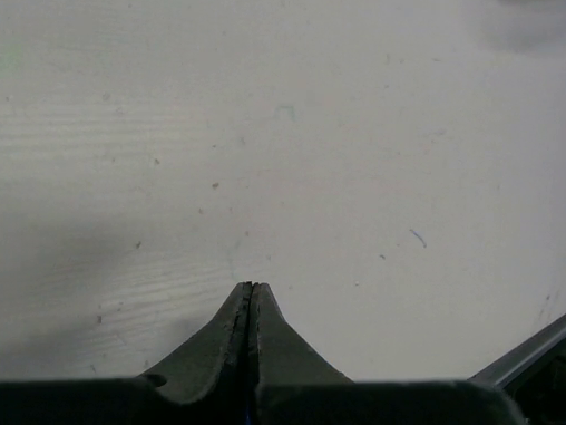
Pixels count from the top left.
Is point (259, 363) set back farther from the camera than point (447, 338)? Return JSON. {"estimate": false}
Check whether point (119, 364) lies at a greater depth than point (321, 46). Return JSON. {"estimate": false}
Point (417, 147) is it farther from camera than point (32, 369)? Return JSON. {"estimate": true}
Looking at this photo, what's the depth of point (89, 337) in cm? Round it. Return JSON. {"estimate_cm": 18}
Find the distance between point (259, 363) and point (89, 337). I need it in cm. Round it. Return JSON. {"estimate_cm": 13}
How far apart are point (321, 46) and point (447, 338) in real space, point to point in cm? Round it. Return JSON. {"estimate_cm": 25}
